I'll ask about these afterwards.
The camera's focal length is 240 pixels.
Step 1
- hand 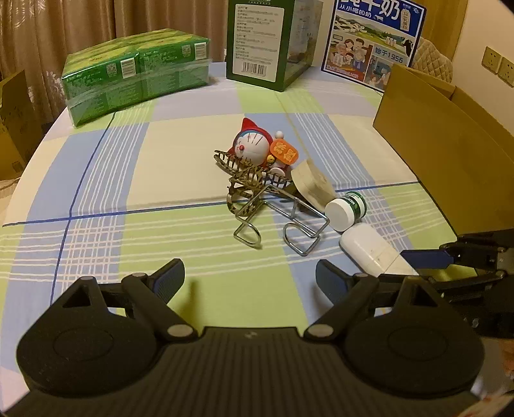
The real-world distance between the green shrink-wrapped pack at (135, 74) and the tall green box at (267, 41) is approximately 0.234 m.
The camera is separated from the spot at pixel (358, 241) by 0.200 m.
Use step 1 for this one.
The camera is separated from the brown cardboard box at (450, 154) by 0.223 m.
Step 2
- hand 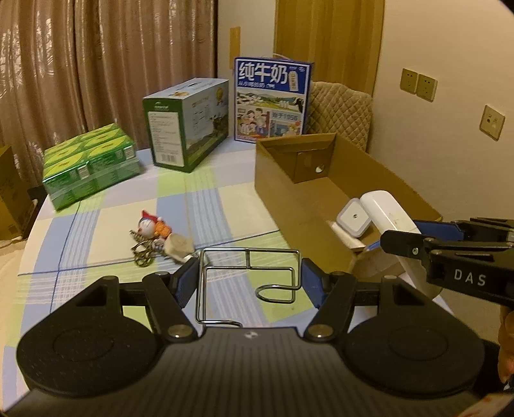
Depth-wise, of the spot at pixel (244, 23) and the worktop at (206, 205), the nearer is the worktop at (206, 205).
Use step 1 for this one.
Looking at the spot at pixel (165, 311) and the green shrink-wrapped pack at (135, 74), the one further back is the green shrink-wrapped pack at (135, 74).
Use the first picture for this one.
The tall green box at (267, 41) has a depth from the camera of 0.359 m.
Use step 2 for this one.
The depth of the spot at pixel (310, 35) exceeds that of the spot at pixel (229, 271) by 0.267 m.
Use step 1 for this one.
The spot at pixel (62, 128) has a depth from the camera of 0.311 m.
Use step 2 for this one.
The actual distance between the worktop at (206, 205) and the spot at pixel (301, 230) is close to 0.235 m.
